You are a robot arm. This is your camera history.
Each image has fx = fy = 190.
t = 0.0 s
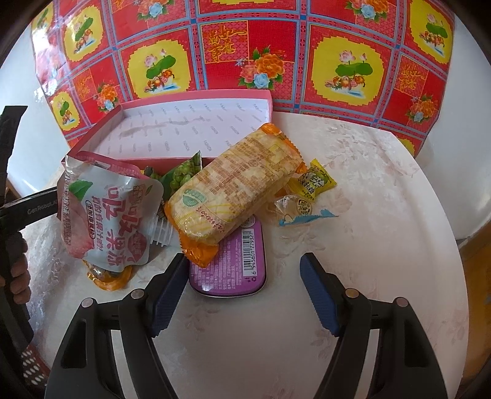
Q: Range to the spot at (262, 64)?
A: 0.213 m
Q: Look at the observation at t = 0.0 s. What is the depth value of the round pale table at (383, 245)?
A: 0.121 m
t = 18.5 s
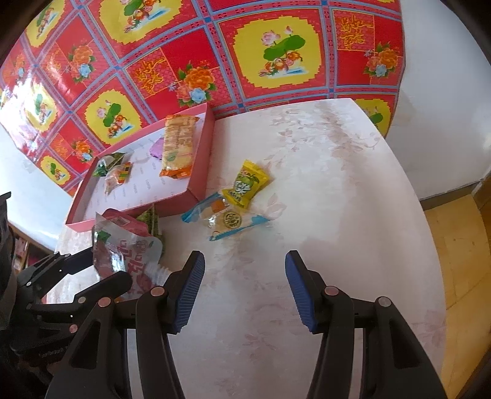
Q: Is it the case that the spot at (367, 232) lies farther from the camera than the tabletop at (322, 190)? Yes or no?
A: No
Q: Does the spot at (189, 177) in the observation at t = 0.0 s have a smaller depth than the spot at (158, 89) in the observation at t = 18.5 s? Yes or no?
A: Yes
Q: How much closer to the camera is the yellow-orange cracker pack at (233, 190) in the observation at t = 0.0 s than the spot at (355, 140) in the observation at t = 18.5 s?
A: 0.079 m
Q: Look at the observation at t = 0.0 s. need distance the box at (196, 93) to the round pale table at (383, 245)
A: 0.315 m
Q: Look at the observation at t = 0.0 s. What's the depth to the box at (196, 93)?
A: 0.256 m
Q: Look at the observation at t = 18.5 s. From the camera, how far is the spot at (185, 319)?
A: 0.073 m
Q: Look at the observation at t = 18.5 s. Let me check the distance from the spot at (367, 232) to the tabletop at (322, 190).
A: 0.054 m
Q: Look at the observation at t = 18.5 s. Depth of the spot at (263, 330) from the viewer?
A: 0.115 m
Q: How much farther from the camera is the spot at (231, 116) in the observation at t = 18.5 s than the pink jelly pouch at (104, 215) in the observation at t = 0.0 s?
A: 0.180 m
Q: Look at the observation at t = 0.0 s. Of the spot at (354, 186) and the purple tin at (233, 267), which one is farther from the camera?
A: The spot at (354, 186)
